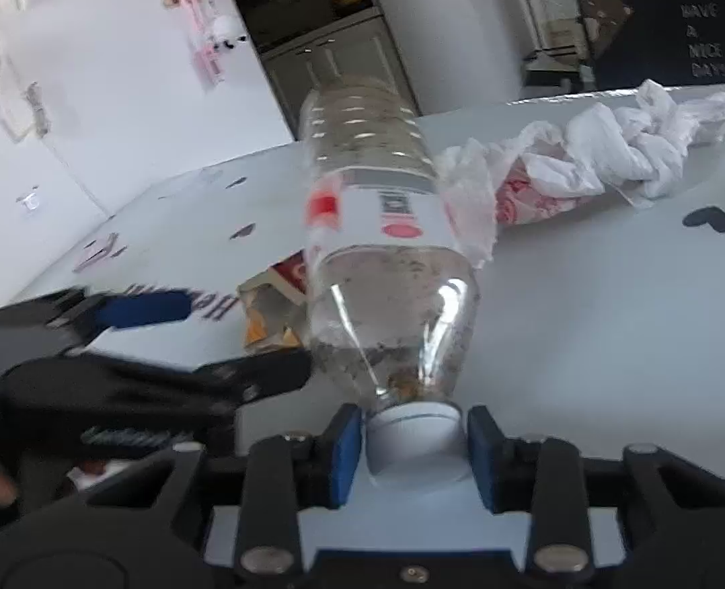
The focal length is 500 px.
Tell me the distance from the camera to the grey table at x=711, y=330. Reply in plain English.
From where the picture was taken, the grey table at x=711, y=330 is about 0.16 metres away.
How far off is the plastic bottle at x=371, y=243 from the grey table at x=711, y=330? Reply in plain English.
The real-world distance between the grey table at x=711, y=330 and the plastic bottle at x=371, y=243 is approximately 0.13 metres.
Looking at this photo, what's the depth of the spot at pixel x=467, y=452? Reply in plain English.
Measured from the camera, the spot at pixel x=467, y=452 is 0.12 metres away.
The spot at pixel x=58, y=380 — depth? Reply in plain English.
Seen from the camera, the spot at pixel x=58, y=380 lies at a depth of 0.15 metres.
Compare the depth of the plastic bottle at x=371, y=243 and the spot at pixel x=319, y=29; which is closer to the camera? Reply in plain English.
Of the plastic bottle at x=371, y=243 and the spot at pixel x=319, y=29, the lower depth value goes to the plastic bottle at x=371, y=243.
